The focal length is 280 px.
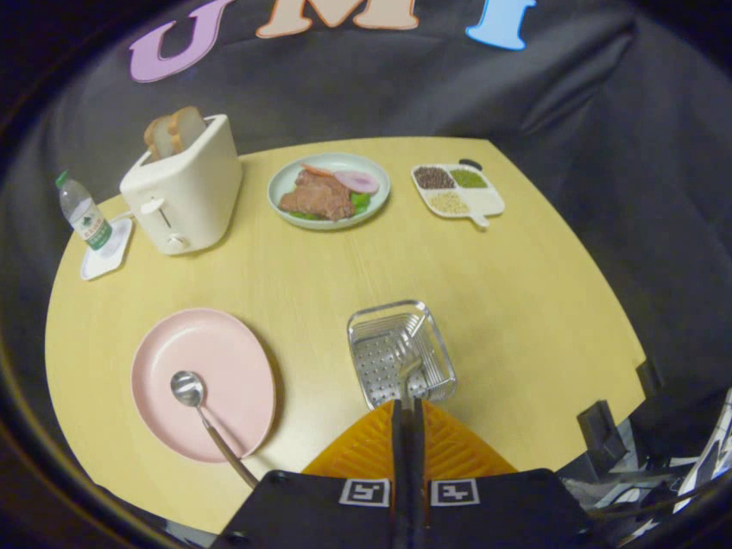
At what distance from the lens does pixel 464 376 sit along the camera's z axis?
0.298 m

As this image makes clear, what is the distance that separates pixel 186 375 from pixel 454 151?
0.759m

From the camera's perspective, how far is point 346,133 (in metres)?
0.685

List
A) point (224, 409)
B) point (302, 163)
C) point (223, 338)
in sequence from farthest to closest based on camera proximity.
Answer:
point (302, 163)
point (223, 338)
point (224, 409)

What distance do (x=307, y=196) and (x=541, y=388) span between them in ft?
1.520

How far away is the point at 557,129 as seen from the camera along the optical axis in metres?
0.661

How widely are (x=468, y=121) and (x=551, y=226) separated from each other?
0.446 metres

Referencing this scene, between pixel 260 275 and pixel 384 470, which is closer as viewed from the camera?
pixel 384 470

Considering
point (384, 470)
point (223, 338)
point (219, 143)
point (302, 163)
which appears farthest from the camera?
point (302, 163)

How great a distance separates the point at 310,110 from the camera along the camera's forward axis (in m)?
0.602

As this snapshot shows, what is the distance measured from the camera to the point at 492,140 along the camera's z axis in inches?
28.58

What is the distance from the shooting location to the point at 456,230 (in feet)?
1.512

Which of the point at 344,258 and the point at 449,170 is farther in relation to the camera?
the point at 449,170

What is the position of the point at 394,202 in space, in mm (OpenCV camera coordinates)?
(47, -148, 490)

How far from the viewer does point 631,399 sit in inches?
9.90

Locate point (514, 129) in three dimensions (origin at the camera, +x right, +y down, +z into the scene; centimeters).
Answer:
(43.3, -53.8, 68.5)

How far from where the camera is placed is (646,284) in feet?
1.482

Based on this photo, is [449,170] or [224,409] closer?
[224,409]

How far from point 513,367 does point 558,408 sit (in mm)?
97

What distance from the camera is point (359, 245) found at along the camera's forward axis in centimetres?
42.4

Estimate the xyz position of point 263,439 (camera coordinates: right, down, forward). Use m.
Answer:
(-0.113, 0.185, 0.226)

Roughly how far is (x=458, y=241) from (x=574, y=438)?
0.392 meters

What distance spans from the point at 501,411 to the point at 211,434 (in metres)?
0.326
